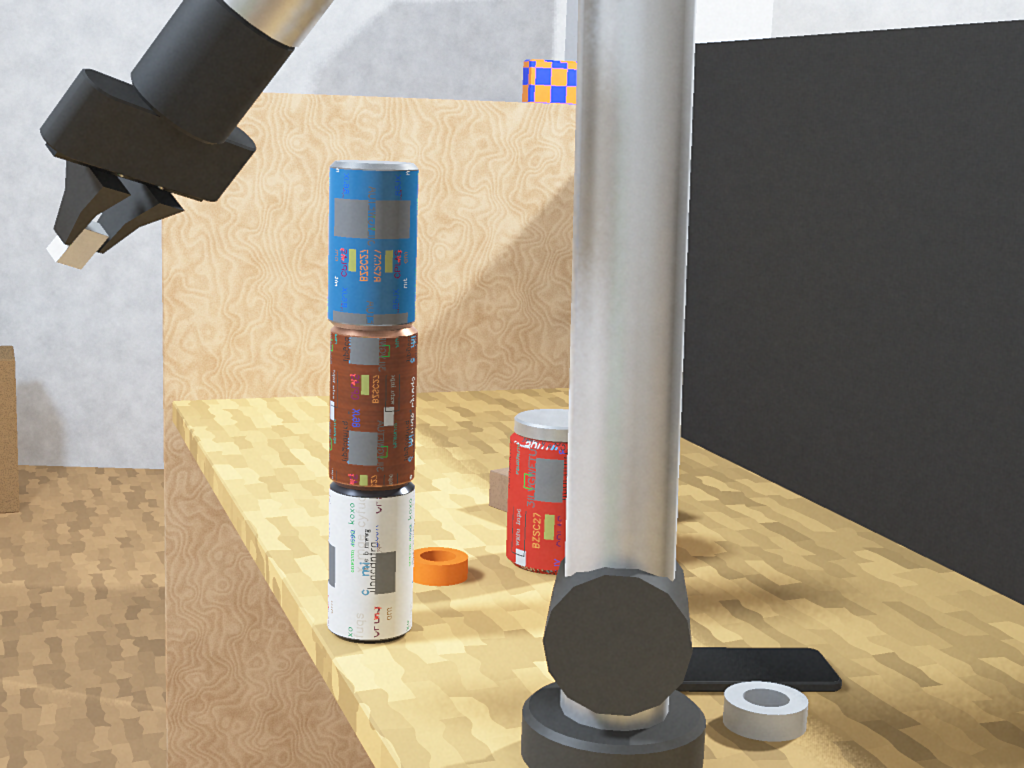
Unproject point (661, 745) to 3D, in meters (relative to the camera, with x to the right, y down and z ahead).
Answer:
(0.090, 0.218, 0.868)

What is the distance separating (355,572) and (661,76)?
47.0cm

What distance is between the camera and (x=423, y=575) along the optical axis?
4.094ft

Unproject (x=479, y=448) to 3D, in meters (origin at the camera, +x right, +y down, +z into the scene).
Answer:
(-0.040, 0.079, 1.765)

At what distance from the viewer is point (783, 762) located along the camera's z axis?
3.044 ft

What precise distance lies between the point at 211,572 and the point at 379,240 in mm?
1115

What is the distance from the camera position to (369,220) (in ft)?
3.417

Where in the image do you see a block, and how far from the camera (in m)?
(79, 247), 0.887 m

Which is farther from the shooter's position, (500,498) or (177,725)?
(177,725)

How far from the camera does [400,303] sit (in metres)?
1.062

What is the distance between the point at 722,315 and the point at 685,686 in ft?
3.657

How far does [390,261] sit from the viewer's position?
1051mm

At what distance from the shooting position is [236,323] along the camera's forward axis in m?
1.989

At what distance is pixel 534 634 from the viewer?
114.0cm

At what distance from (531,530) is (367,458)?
25.4 centimetres

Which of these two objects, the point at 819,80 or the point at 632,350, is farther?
the point at 819,80

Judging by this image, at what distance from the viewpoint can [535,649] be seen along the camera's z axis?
110.8 centimetres

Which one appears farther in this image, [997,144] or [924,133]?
[924,133]

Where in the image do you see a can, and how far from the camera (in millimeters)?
(372, 408), 1068 millimeters
